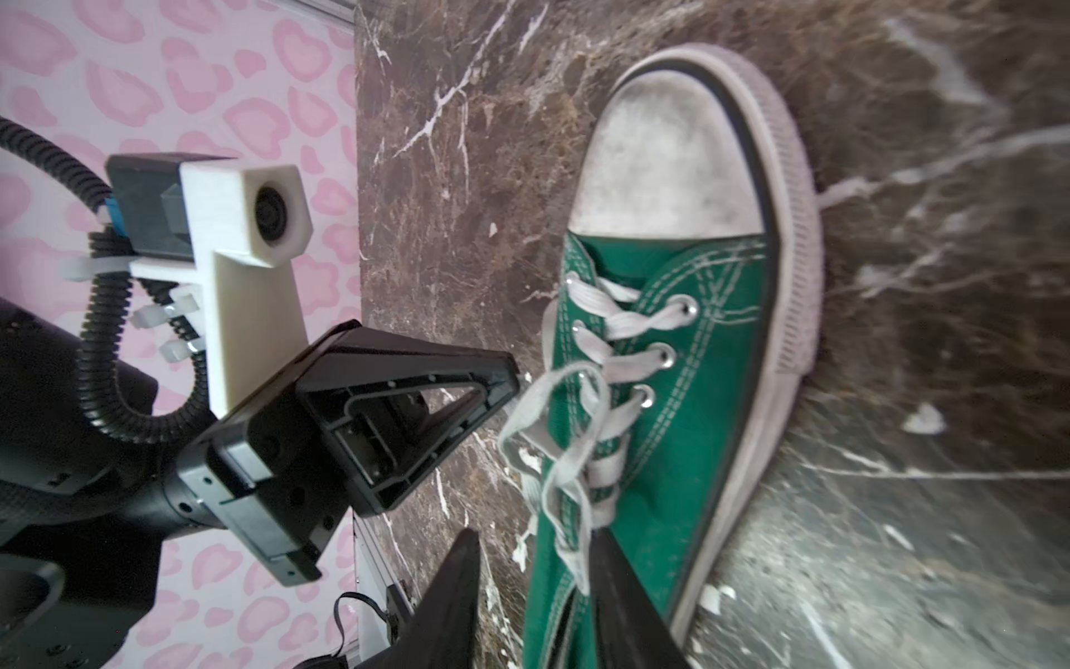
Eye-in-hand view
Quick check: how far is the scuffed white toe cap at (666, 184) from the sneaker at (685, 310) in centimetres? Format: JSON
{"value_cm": 3.6}
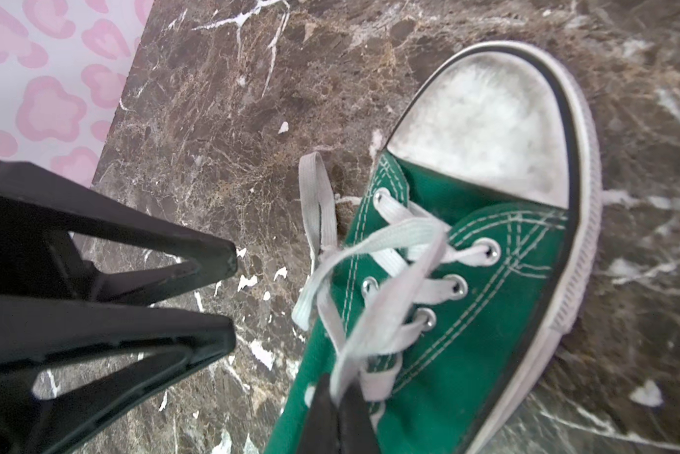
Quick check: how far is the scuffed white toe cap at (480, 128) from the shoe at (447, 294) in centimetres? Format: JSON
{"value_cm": 5.8}
